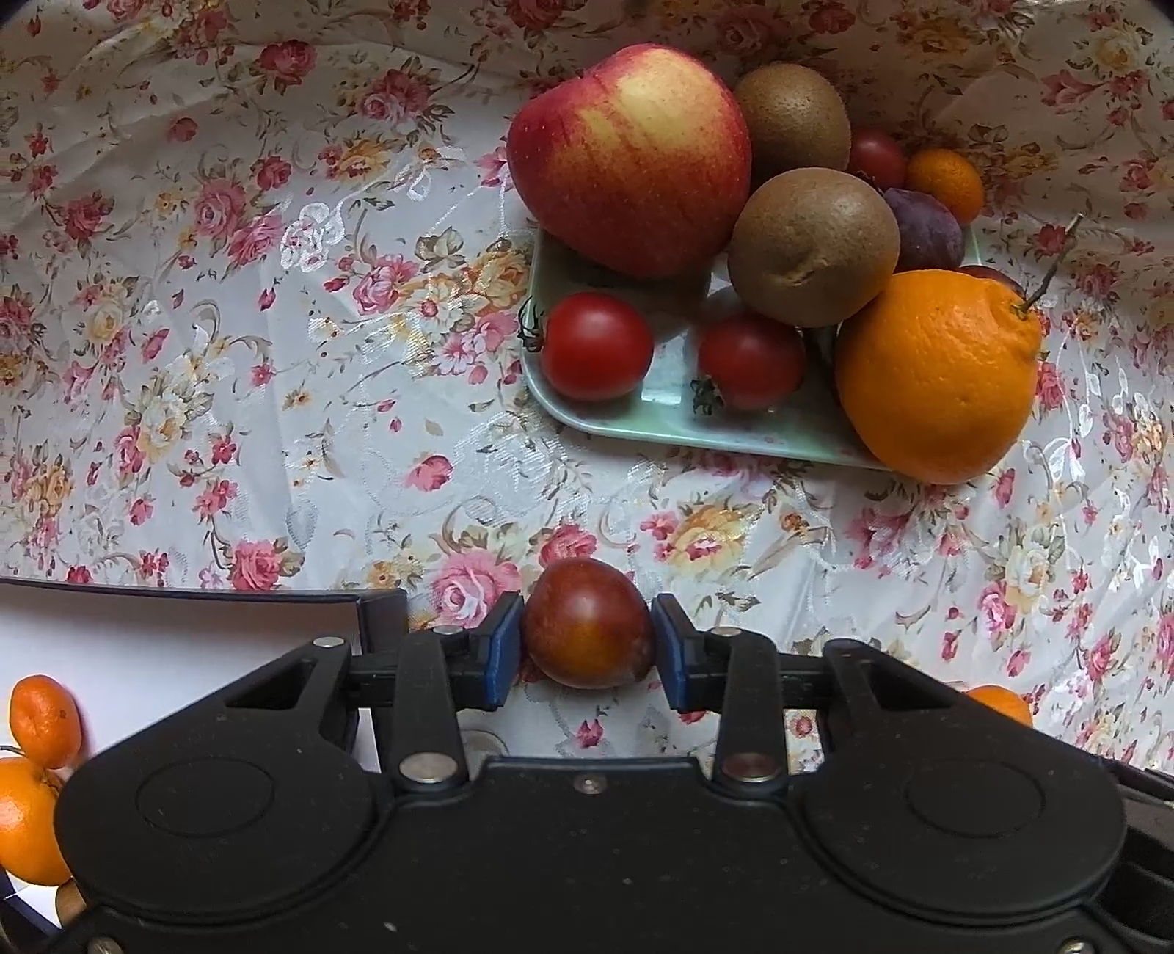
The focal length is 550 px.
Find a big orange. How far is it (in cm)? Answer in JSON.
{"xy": [940, 373], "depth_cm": 12.2}
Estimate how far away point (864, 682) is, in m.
0.08
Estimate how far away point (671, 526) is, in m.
0.17
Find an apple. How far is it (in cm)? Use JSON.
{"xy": [632, 153], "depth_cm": 11.8}
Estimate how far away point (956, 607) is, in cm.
16.7
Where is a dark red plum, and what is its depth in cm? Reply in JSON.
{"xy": [587, 627], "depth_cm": 12.9}
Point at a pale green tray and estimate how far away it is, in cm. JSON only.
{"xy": [659, 430], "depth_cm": 16.8}
